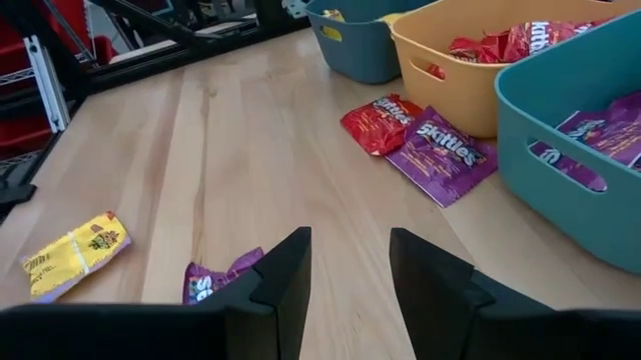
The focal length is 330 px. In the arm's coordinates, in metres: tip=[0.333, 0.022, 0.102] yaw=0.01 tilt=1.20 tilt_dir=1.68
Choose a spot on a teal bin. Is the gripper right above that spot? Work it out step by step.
Teal bin: pixel (584, 73)
Spot straight below the gripper: (391, 355)
Error right in the image: about 0.178 m
Error up in the image: about 0.171 m
Image right, in the arm's axes = (cos(yaw), sin(yaw)) = (cos(0.01), sin(0.01)) = (1.000, 0.010)
Image up, in the arm's axes = (-sin(yaw), cos(yaw)) = (-0.010, 1.000)
Move = error right * image right + error up * image up = 0.178 * (1.000, 0.010) + 0.171 * (-0.010, 1.000) = (0.176, 0.173) m
New position = tip + move = (0.333, 0.022) + (0.176, 0.173) = (0.509, 0.195) m
Length of the move = sqrt(0.176^2 + 0.173^2) = 0.247 m
Lined up (within 0.02 m)? 0.247 >= 0.02, so no
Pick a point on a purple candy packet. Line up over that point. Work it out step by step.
Purple candy packet: pixel (205, 281)
Spot straight below the gripper: (391, 355)
Error right in the image: about -0.117 m
Error up in the image: about 0.050 m
Image right, in the arm's axes = (cos(yaw), sin(yaw)) = (cos(0.01), sin(0.01)) = (1.000, 0.010)
Image up, in the arm's axes = (-sin(yaw), cos(yaw)) = (-0.010, 1.000)
Move = error right * image right + error up * image up = -0.117 * (1.000, 0.010) + 0.050 * (-0.010, 1.000) = (-0.118, 0.049) m
New position = tip + move = (0.333, 0.022) + (-0.118, 0.049) = (0.215, 0.071) m
Length of the move = sqrt((-0.118)^2 + 0.049^2) = 0.128 m
Lined up before the move (within 0.02 m)? 0.128 >= 0.02, so no
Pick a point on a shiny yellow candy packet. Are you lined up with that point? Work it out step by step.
Shiny yellow candy packet: pixel (83, 250)
Spot straight below the gripper: (391, 355)
Error right in the image: about -0.238 m
Error up in the image: about 0.092 m
Image right, in the arm's axes = (cos(yaw), sin(yaw)) = (cos(0.01), sin(0.01)) = (1.000, 0.010)
Image up, in the arm's axes = (-sin(yaw), cos(yaw)) = (-0.010, 1.000)
Move = error right * image right + error up * image up = -0.238 * (1.000, 0.010) + 0.092 * (-0.010, 1.000) = (-0.239, 0.090) m
New position = tip + move = (0.333, 0.022) + (-0.239, 0.090) = (0.094, 0.112) m
Length of the move = sqrt((-0.239)^2 + 0.090^2) = 0.255 m
Lined up (within 0.02 m)? 0.255 >= 0.02, so no
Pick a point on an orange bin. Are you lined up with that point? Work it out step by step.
Orange bin: pixel (462, 96)
Spot straight below the gripper: (391, 355)
Error right in the image: about 0.087 m
Error up in the image: about 0.170 m
Image right, in the arm's axes = (cos(yaw), sin(yaw)) = (cos(0.01), sin(0.01)) = (1.000, 0.010)
Image up, in the arm's axes = (-sin(yaw), cos(yaw)) = (-0.010, 1.000)
Move = error right * image right + error up * image up = 0.087 * (1.000, 0.010) + 0.170 * (-0.010, 1.000) = (0.085, 0.171) m
New position = tip + move = (0.333, 0.022) + (0.085, 0.171) = (0.418, 0.193) m
Length of the move = sqrt(0.085^2 + 0.171^2) = 0.191 m
Lined up (within 0.02 m)? 0.191 >= 0.02, so no
